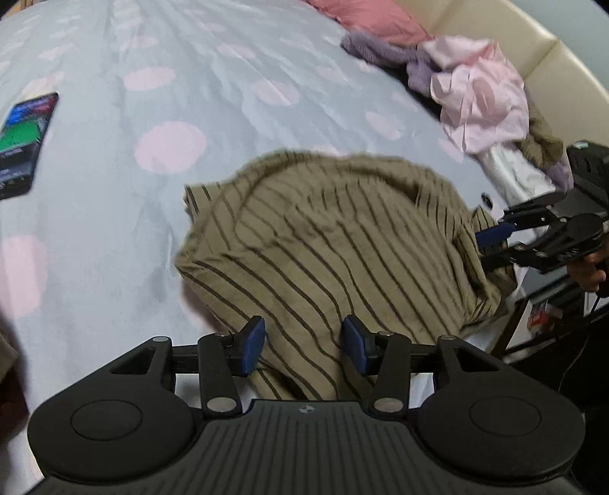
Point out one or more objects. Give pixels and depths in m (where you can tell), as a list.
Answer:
- striped shirt (343, 248): 0.186 m
- dotted sheet (114, 236): 0.175 m
- phone (25, 145)

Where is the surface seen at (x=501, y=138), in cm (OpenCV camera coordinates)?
(42.5, -25.3, 46.8)

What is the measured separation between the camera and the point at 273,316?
15.8cm

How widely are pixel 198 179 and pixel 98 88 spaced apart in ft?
0.686

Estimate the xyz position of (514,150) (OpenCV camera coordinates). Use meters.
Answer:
(0.505, -0.253, 0.512)

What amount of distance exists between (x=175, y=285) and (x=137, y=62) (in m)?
0.340

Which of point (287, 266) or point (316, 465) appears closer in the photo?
point (316, 465)

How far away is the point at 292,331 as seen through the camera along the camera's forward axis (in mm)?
155

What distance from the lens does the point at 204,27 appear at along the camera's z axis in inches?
15.78

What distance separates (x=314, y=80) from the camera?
16.02 inches

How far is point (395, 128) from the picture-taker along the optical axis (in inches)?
16.56

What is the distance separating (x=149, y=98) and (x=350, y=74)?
15.84 inches

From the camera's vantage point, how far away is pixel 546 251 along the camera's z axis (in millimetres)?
173

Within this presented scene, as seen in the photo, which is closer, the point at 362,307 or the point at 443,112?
the point at 362,307

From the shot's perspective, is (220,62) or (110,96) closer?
(110,96)

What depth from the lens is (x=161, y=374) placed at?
0.229 ft

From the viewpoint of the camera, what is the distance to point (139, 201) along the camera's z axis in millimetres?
196

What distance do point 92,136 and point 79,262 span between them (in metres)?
0.136
